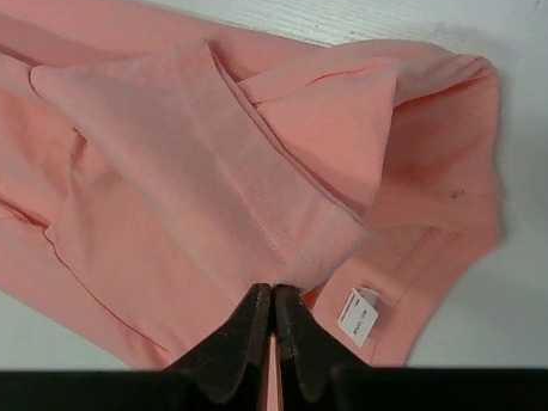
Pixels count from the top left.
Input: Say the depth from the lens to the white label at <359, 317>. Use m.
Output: Estimated at 0.270 m.
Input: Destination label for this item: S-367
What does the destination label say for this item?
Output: The destination label says S-367.
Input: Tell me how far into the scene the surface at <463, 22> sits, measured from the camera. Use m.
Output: It's roughly 0.228 m from the lens.
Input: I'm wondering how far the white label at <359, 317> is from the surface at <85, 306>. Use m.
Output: That's roughly 0.211 m.
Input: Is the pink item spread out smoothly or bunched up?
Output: Bunched up
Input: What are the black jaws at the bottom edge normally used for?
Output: Gripping and picking things up
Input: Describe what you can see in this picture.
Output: A pink piece of clothing with a small white tag lies on a white surface, with the dark tips of a gripper over it.
